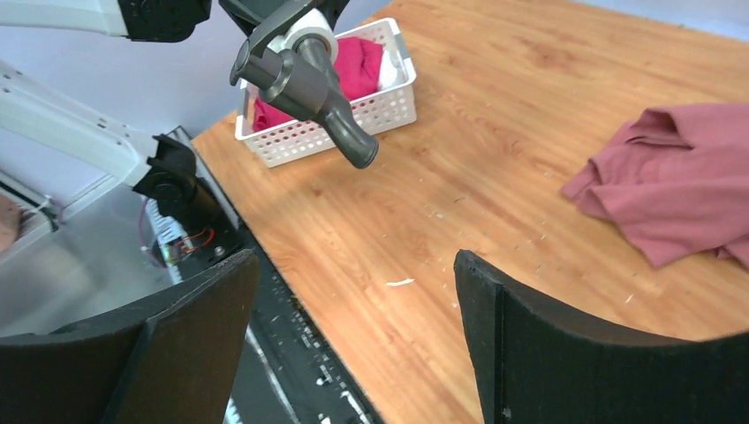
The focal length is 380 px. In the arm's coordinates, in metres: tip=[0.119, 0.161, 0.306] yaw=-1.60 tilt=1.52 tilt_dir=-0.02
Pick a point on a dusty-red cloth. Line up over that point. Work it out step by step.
Dusty-red cloth: at (661, 185)
Where the gripper would land: (439, 404)
Offset right in the picture: about 0.250 m
Offset up in the picture: about 0.173 m
Picture right, in the arm's axes = (cos(yaw), sin(yaw)) = (cos(-1.60), sin(-1.60)) = (-0.029, -1.000)
Picture up, in the arm's axes = (-sin(yaw), cos(yaw)) = (1.000, -0.029)
Move = offset right * picture right + offset up * picture up = 0.250 * (-0.029, -1.000) + 0.173 * (1.000, -0.029) = (0.166, -0.255) m
New position = tip + move = (0.119, 0.161) + (0.166, -0.255) = (0.285, -0.094) m
Distance to move = sqrt(0.166^2 + (-0.255)^2) = 0.304 m
Lined up to begin with (within 0.02 m)? 0.304 >= 0.02, so no
